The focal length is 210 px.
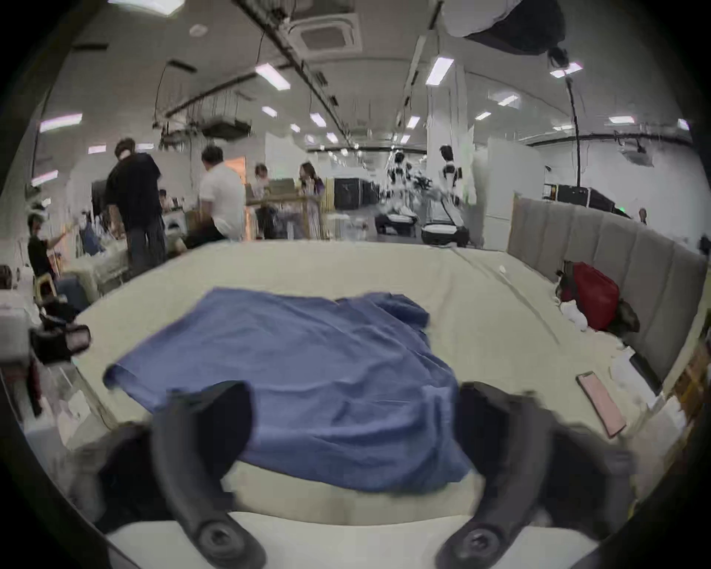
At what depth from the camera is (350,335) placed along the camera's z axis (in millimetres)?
400

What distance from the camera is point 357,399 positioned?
275 mm

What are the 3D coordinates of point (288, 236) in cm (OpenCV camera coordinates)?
(-92.1, -65.8, 275.0)

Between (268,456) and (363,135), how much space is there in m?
8.85

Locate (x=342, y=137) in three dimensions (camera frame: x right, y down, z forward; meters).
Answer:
(-0.507, -5.669, 6.866)

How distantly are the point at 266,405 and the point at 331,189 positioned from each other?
26.814 ft

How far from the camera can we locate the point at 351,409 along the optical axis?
26.0 cm

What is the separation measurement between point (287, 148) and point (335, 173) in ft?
7.08

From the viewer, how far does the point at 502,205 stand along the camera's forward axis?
2.46 m

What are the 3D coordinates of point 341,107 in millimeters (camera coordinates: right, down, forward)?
(-523, -6704, 6106)

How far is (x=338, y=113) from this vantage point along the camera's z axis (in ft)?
20.82

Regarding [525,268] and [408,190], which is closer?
[525,268]

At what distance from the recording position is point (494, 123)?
5040mm

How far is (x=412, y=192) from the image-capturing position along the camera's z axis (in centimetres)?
347.8

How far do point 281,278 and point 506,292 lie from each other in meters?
0.75

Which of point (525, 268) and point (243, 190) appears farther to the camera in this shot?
point (243, 190)

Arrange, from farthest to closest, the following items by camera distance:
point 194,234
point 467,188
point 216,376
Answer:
point 467,188 > point 194,234 > point 216,376

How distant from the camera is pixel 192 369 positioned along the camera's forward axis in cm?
29.0

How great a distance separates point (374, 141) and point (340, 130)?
1457mm

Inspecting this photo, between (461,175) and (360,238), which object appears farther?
(360,238)

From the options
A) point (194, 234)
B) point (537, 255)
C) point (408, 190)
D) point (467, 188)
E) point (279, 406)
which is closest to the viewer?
point (279, 406)

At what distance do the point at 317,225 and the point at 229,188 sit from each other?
4.223ft

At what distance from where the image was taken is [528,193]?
2.23m
